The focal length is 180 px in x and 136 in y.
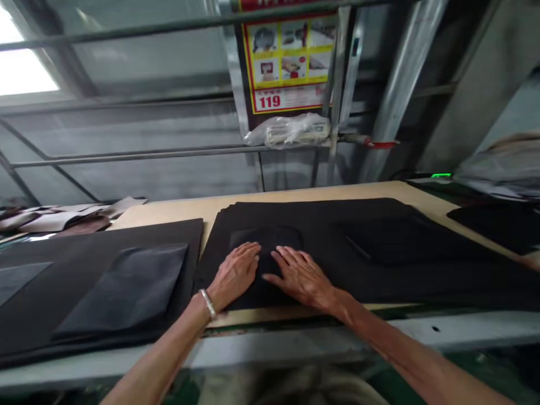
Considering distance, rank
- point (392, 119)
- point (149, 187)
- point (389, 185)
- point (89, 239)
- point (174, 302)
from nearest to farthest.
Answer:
point (174, 302) → point (89, 239) → point (389, 185) → point (392, 119) → point (149, 187)

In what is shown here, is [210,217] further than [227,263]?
Yes

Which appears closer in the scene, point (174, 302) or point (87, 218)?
point (174, 302)

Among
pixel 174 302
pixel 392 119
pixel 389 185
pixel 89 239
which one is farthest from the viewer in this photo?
pixel 392 119

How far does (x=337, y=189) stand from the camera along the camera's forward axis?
0.79 metres

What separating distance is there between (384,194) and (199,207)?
71.8 centimetres

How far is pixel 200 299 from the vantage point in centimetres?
26.3

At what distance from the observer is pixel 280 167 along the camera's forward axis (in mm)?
1664

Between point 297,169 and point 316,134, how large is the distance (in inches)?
37.33

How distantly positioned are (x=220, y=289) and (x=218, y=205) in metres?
0.45

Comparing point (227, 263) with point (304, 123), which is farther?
point (304, 123)

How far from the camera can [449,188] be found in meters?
0.80

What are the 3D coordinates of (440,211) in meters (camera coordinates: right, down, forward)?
(0.514, 0.038, 0.595)

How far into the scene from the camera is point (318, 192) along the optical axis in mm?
751

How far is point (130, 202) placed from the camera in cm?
79.0

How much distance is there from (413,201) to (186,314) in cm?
79.1

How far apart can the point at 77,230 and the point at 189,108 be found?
124.2 centimetres

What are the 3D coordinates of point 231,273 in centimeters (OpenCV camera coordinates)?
(-6.5, 15.9, 30.0)

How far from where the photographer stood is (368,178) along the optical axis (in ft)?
3.71

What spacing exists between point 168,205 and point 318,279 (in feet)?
2.18

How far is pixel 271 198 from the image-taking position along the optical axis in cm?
70.5

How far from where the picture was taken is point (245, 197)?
73.1 centimetres

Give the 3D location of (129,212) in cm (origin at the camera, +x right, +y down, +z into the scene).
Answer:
(-57.0, 5.2, 68.3)
